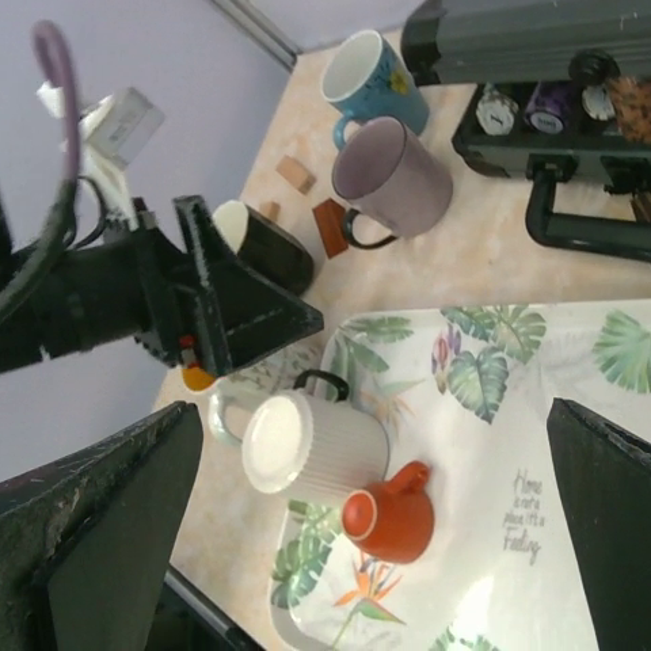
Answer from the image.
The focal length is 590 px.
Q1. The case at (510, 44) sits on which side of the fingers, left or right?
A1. right

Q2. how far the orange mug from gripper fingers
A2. about 31.0cm

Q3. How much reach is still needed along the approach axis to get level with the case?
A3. about 31.2cm

